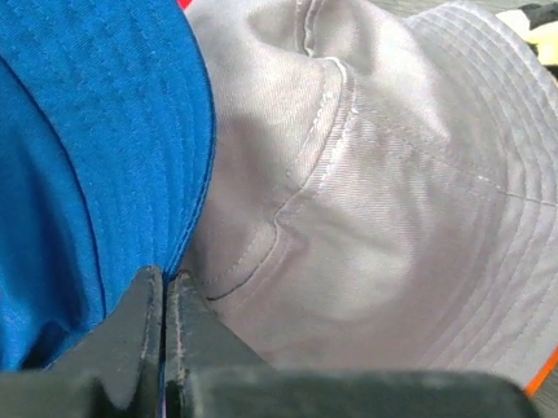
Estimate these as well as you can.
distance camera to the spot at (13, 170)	14.1cm
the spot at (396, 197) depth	18.1cm
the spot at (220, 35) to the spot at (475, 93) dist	10.9cm
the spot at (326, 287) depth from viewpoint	18.4cm
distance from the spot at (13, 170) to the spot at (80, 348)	7.6cm
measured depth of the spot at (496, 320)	22.2cm
